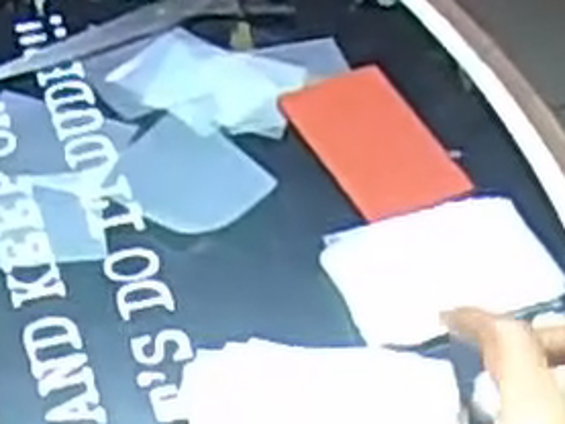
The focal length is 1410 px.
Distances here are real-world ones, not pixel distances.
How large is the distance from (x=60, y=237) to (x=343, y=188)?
12.2 centimetres

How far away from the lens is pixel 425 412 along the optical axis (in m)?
0.529

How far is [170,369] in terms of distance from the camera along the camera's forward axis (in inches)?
21.48

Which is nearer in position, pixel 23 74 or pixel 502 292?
pixel 502 292

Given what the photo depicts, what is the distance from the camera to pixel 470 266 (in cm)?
58.3

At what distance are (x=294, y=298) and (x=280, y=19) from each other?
0.171m

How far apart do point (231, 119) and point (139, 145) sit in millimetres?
43

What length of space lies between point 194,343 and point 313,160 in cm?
10.9

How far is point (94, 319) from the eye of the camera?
562 mm

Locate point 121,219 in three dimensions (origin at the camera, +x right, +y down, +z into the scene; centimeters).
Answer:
(-6.8, 0.3, 59.7)

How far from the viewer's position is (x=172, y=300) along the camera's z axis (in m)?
0.570

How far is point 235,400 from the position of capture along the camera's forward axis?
21.04 inches

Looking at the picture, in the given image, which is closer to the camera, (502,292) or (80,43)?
(502,292)

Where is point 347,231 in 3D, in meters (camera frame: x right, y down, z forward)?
(0.026, 0.008, 0.594)

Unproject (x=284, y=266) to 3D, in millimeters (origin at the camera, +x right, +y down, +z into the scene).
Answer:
(1, 22, 581)

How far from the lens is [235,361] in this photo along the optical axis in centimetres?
54.7

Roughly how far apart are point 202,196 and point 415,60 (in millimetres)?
132

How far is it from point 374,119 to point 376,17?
0.077m

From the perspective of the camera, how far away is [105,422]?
20.76 inches

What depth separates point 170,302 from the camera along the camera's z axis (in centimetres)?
56.9
